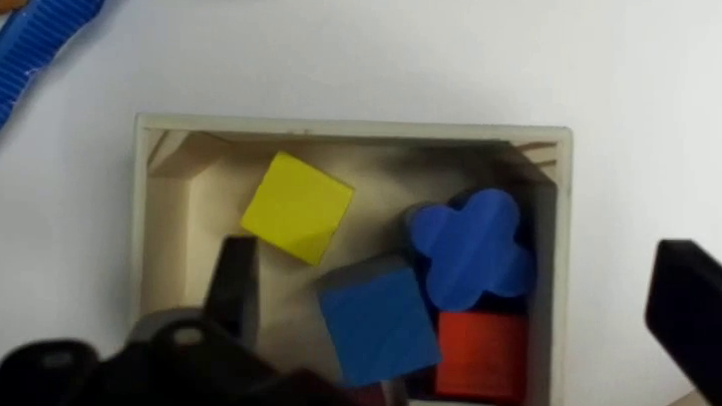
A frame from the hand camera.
which is nearer, point column 537, row 155 or point column 582, row 28
Point column 537, row 155

which is nearer, point column 206, row 73 or point column 191, row 124
Point column 191, row 124

Any idea how far point column 537, row 155 is from point column 191, row 124? Roughly is fine.
10 cm

Give me the range from the camera to point column 529, row 58. Roughly is fine.
28 cm

From where this photo was taken, how far away is point column 343, row 99? Roughly is fine.
28 cm

Where along the depth axis is point column 313, row 196, counting from the camera? Roughly is fine.
25 cm

Kindly provide the distance between point column 529, row 58 and point column 343, row 99. Roughly is fine.
7 cm

Measure point column 313, row 196 to point column 582, row 28, straight line. Roughly is fine.
12 cm

